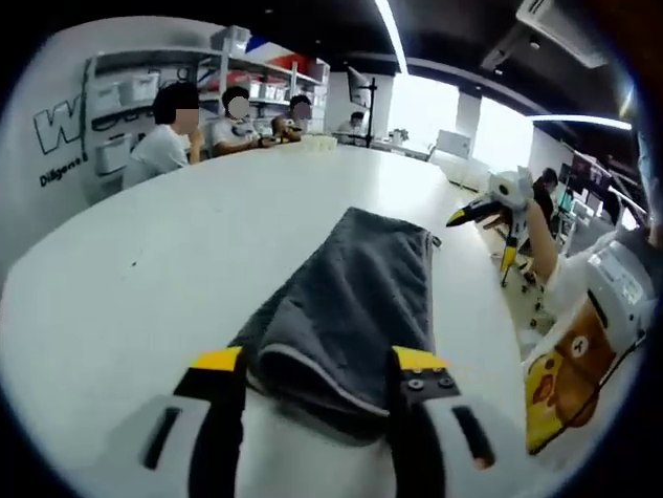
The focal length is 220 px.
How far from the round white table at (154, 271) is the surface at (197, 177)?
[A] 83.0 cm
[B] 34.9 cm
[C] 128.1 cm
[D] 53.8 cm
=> D
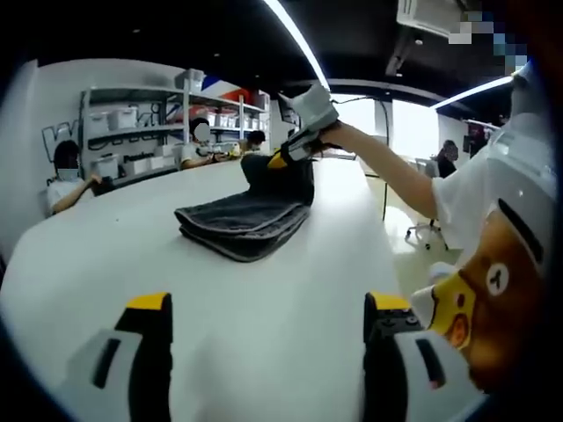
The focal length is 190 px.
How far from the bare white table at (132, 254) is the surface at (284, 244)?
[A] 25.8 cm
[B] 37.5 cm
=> A
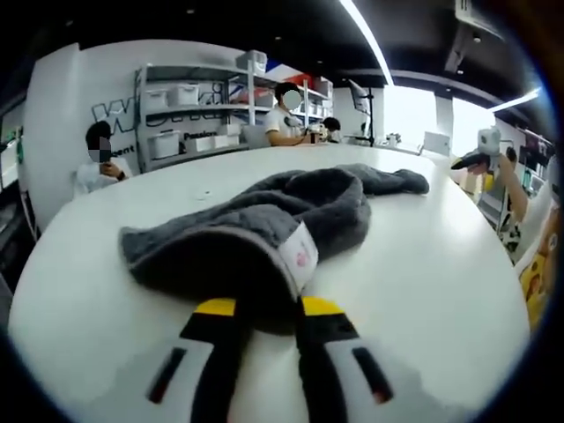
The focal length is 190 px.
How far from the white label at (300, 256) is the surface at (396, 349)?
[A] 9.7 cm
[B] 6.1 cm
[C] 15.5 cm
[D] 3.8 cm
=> A
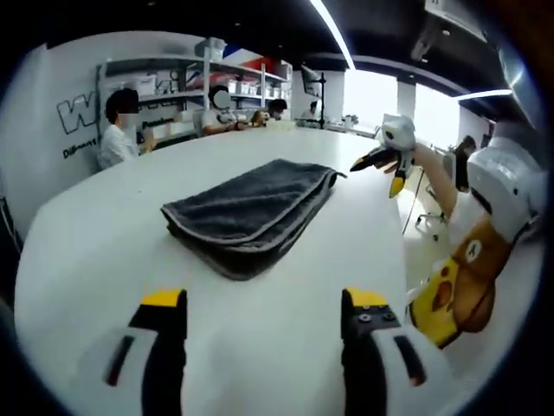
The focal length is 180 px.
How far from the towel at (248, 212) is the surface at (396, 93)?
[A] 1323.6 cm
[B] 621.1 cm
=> B
